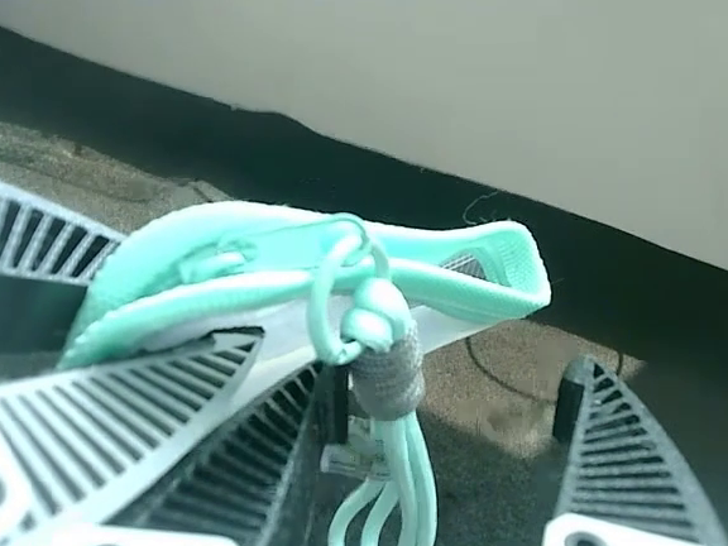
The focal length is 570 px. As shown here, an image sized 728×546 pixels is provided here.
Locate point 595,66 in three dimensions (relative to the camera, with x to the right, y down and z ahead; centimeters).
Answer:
(13.8, -12.3, 34.1)

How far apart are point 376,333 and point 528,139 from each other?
12.54 inches

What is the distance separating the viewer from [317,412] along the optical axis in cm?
11.4

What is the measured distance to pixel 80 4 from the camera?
18.79 inches

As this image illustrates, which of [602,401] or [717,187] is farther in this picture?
[717,187]

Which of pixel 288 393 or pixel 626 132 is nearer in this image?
pixel 288 393

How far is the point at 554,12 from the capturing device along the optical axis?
1.080ft

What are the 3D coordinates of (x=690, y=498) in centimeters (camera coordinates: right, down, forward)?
(5.1, 3.5, 8.9)

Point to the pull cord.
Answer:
[394, 483]

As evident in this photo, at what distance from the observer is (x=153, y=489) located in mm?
86

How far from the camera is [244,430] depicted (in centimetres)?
9.8

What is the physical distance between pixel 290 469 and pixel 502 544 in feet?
0.725

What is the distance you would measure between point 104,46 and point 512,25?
0.355 m

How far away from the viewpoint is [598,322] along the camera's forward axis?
0.386 m

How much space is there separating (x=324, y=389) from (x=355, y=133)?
0.360 meters

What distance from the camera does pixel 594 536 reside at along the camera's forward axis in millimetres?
81

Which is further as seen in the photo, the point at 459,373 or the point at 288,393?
the point at 459,373

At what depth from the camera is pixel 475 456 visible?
0.312 meters
